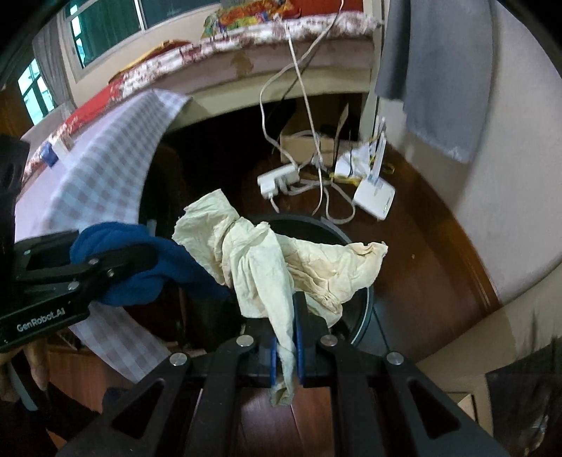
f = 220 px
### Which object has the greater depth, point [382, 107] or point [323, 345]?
Probably point [382, 107].

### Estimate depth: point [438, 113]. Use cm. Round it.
Maybe 25 cm.

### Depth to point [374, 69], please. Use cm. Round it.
Estimated at 51 cm.

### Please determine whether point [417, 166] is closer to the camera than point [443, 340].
No

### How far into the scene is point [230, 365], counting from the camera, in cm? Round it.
About 6 cm from the camera.

